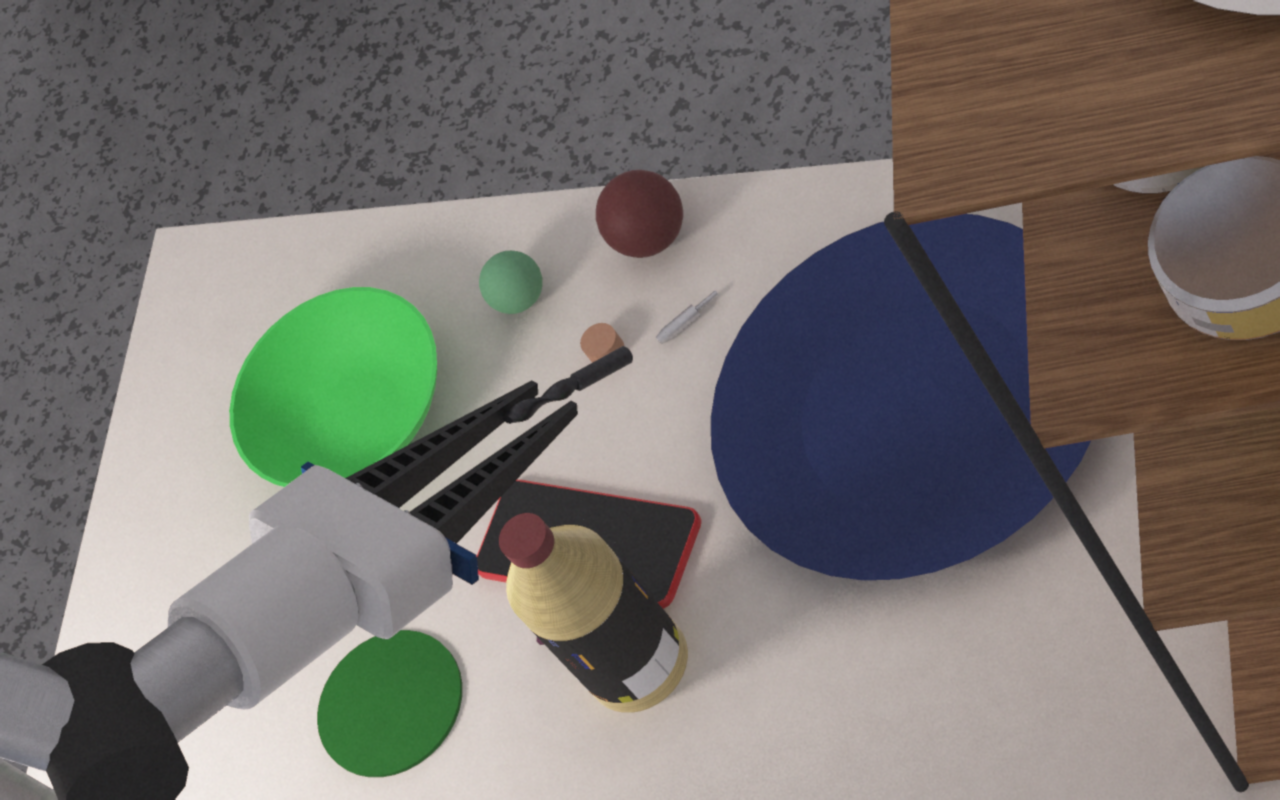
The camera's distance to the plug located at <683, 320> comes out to 228 centimeters.
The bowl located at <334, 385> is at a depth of 237 centimeters.
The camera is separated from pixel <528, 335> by 233 centimeters.
